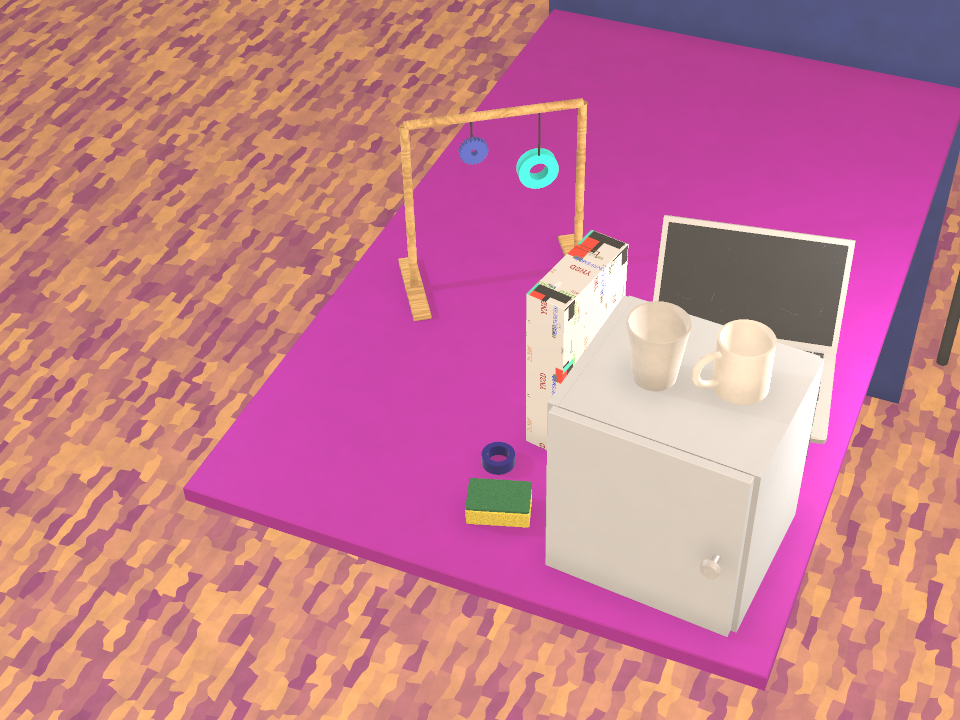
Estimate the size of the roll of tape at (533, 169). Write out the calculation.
Physical size ≈ 6.3 cm
Edge pixels: (519, 175), (555, 161)
Size in pixels = √((555 − 519)² + (175 − 161)²) = 39 px
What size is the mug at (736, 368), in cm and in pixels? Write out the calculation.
Physical size ≈ 10.7 cm
Edge pixels: (721, 398), (760, 323)
Size in pixels = √((760 − 721)² + (398 − 323)²) = 85 px
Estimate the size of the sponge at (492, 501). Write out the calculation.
Physical size ≈ 9.3 cm
Edge pixels: (466, 500), (531, 504)
Size in pixels = √((531 − 466)² + (504 − 500)²) = 65 px
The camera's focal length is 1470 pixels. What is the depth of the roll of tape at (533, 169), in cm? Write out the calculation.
Depth = focal length × physical size / size in pixels = 1470 × 6.3 / 39 = 237.5 cm
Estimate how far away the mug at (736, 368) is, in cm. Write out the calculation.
Depth = focal length × physical size / size in pixels = 1470 × 10.7 / 85 = 185.0 cm
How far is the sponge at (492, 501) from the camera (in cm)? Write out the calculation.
Depth = focal length × physical size / size in pixels = 1470 × 9.3 / 65 = 210.3 cm
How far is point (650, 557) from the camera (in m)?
1.95
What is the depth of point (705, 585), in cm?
192.6
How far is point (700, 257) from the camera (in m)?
2.37
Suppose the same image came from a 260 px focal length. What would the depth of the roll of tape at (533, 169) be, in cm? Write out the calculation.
Depth = focal length × physical size / size in pixels = 260 × 6.3 / 39 = 42.0 cm
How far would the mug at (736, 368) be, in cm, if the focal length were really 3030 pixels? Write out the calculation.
Depth = focal length × physical size / size in pixels = 3030 × 10.7 / 85 = 381.4 cm
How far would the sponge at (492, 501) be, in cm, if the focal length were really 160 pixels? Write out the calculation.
Depth = focal length × physical size / size in pixels = 160 × 9.3 / 65 = 22.9 cm
